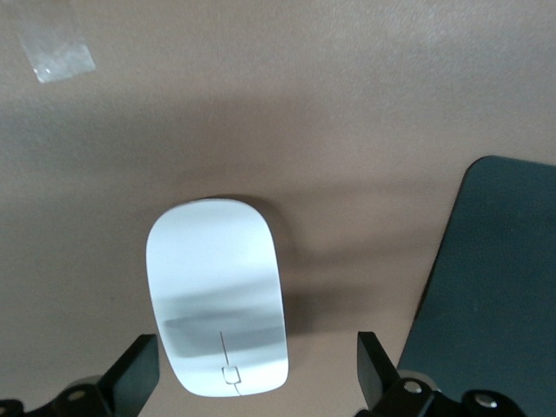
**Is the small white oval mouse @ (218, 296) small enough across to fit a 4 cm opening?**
no

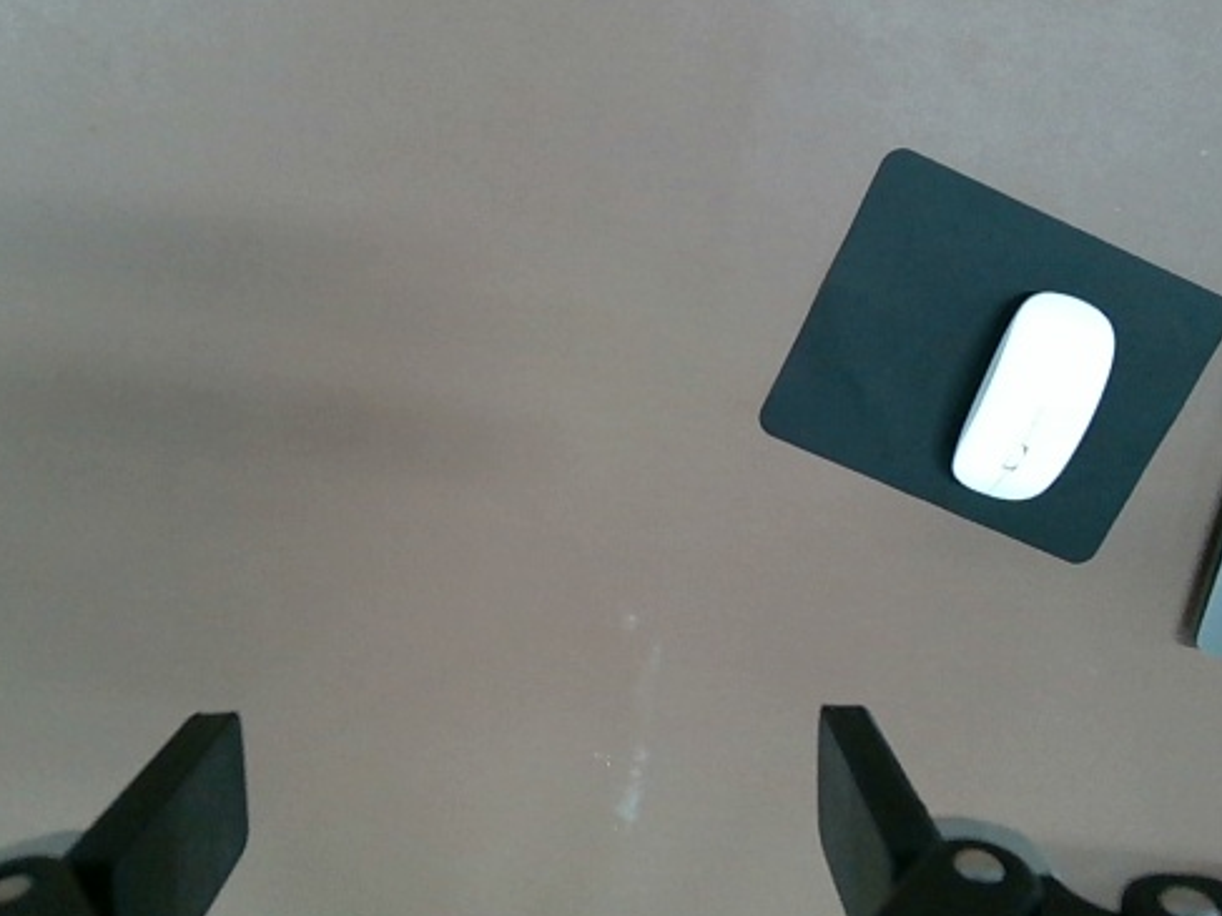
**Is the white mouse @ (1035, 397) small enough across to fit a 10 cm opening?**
yes

